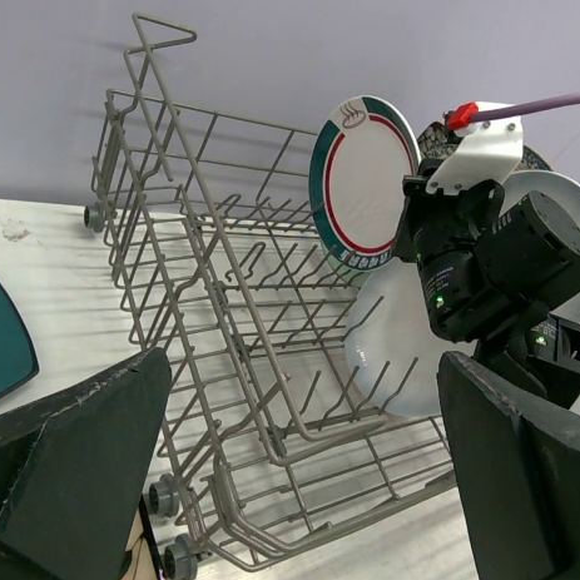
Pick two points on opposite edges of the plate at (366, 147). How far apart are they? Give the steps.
Actual size ≈ 18.2 cm
Edge pixels: (336, 258), (382, 100)
Apparent size = √((382 − 336)² + (258 − 100)²) = 165 px
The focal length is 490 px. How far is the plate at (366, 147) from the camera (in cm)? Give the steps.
Distance from the camera = focal length × actual size ÷ apparent size = 490 × 18.2 ÷ 165 = 54.0 cm
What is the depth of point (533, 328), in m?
0.363
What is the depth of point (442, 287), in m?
0.370
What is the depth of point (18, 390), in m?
0.430
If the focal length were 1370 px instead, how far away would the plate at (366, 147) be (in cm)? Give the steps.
Distance from the camera = focal length × actual size ÷ apparent size = 1370 × 18.2 ÷ 165 = 151.1 cm
